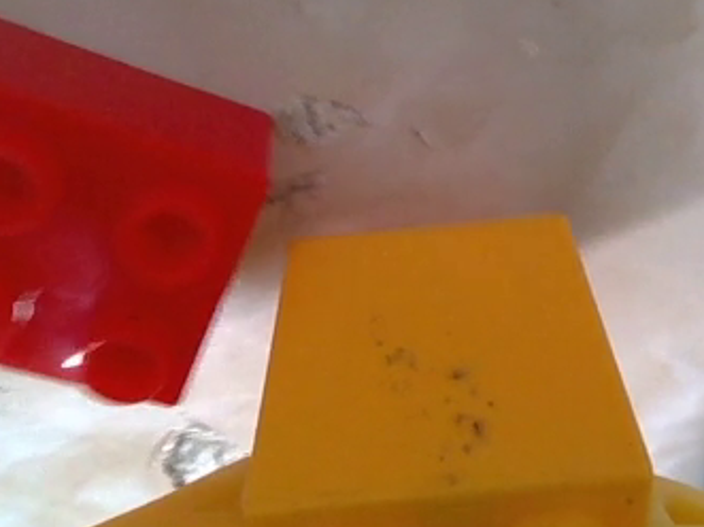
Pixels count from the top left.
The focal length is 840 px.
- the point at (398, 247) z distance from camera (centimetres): 9.8
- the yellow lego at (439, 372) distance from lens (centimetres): 8.0
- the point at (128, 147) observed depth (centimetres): 8.3
